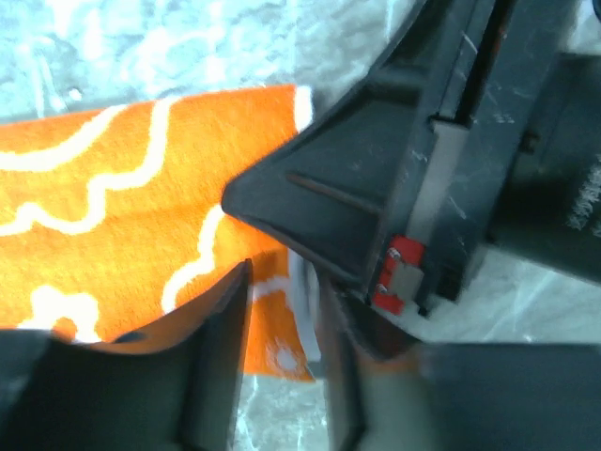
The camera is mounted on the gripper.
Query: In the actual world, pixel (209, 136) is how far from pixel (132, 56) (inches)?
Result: 2.1
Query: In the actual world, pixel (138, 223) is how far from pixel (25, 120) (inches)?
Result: 3.0
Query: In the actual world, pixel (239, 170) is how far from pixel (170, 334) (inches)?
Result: 3.6
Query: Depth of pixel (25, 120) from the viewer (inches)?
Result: 6.8
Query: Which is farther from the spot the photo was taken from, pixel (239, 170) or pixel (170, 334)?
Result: pixel (239, 170)
